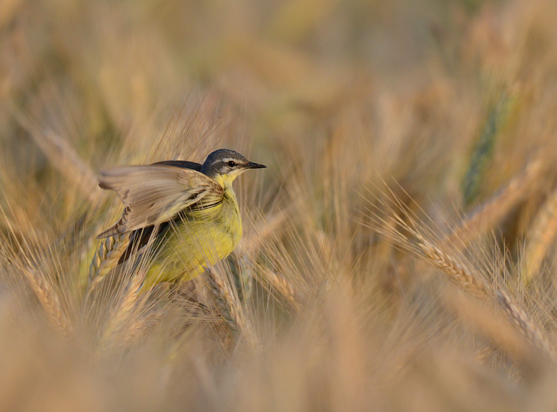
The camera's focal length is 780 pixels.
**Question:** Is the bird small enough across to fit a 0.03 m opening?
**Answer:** No.

